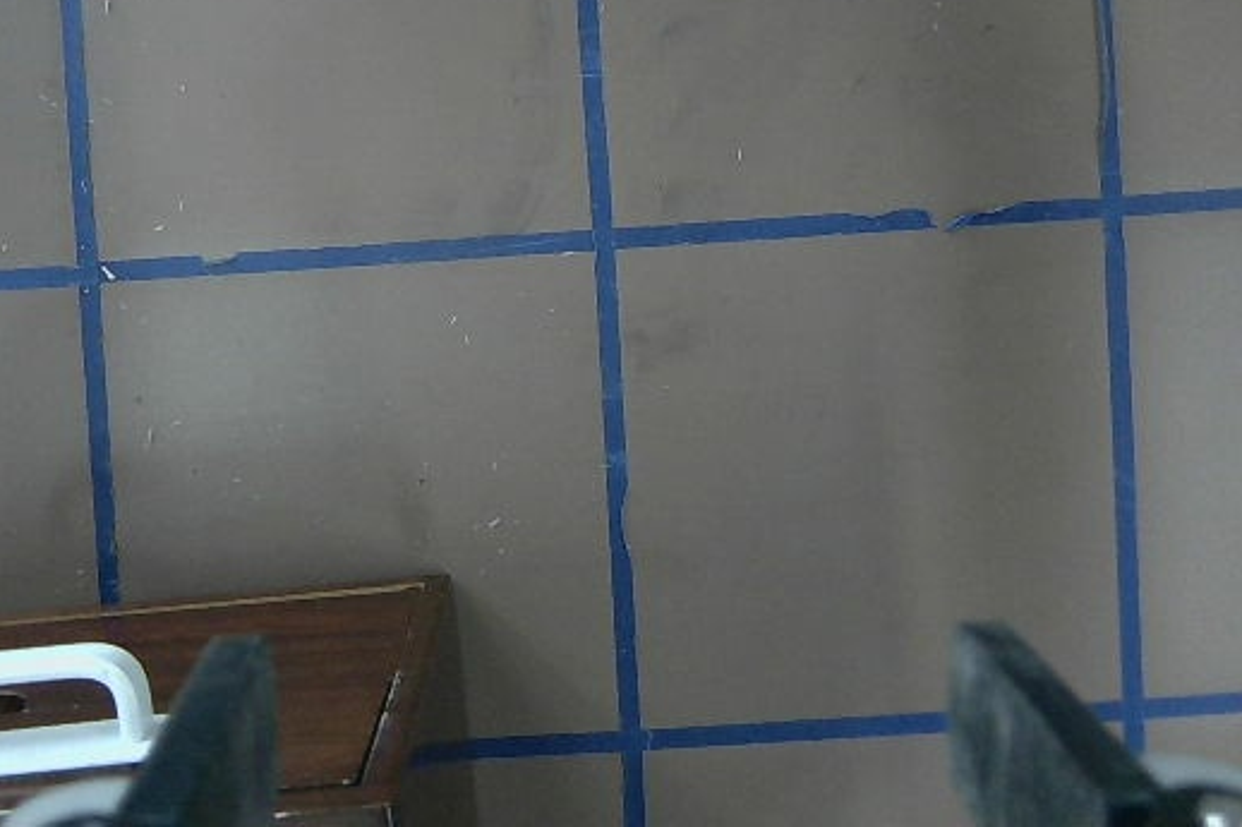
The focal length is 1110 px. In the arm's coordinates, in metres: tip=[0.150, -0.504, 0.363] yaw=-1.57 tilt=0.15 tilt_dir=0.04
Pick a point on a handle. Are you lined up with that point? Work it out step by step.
Handle: at (118, 741)
Spot straight below the gripper: (560, 409)
Gap right in the image: about -0.155 m
Gap up in the image: about -0.096 m
Image right, in the arm's axes = (cos(yaw), sin(yaw)) = (cos(-1.57), sin(-1.57)) = (0.001, -1.000)
Image up, in the arm's axes = (-sin(yaw), cos(yaw)) = (1.000, 0.001)
Move = gap right * image right + gap up * image up = -0.155 * (0.001, -1.000) + (-0.096) * (1.000, 0.001) = (-0.096, 0.155) m
Target = tip + move = (0.150, -0.504) + (-0.096, 0.155) = (0.054, -0.349) m
Distance to move = sqrt((-0.096)^2 + 0.155^2) = 0.182 m
Lined up (within 0.02 m)? 0.182 >= 0.02, so no
